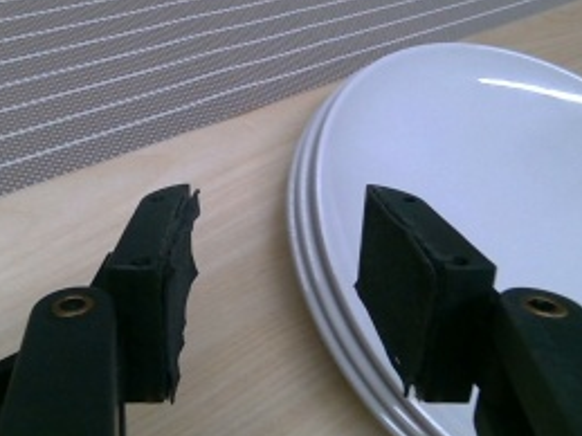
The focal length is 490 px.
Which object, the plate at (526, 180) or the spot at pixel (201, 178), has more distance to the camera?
the plate at (526, 180)
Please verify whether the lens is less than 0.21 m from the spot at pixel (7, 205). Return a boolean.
true
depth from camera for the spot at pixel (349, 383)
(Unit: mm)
162 mm
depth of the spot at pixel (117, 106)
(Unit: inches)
8 in
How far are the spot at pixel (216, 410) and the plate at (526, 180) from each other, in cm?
18 cm
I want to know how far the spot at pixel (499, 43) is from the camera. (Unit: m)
0.31 m
